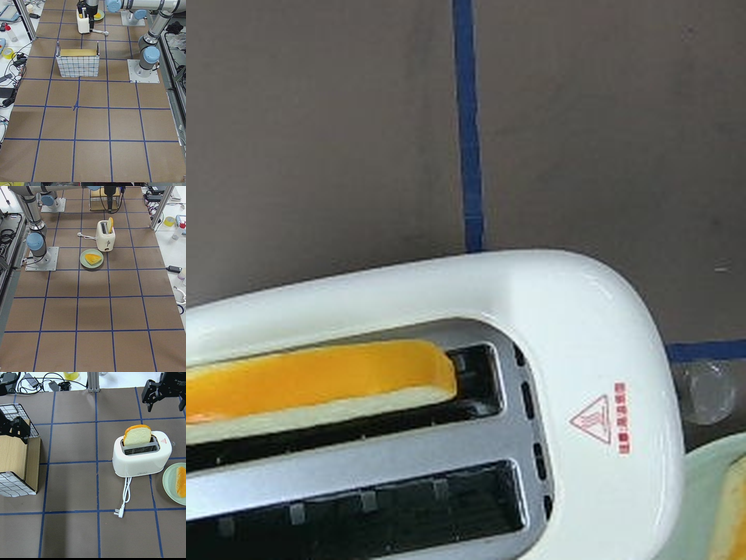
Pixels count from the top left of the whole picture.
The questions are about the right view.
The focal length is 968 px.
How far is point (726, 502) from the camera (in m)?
0.488
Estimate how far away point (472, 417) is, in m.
0.347
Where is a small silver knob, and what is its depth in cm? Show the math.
Position in the image: (707, 383)
Edges: (700, 360), (713, 423)
Apparent size = sqrt((713 - 700)^2 + (423 - 360)^2) = 64 px
True size ≈ 2.4 cm
Depth = focal length * true size / apparent size = 968 * 2.4 / 64 = 36.3 cm
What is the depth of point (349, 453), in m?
0.340
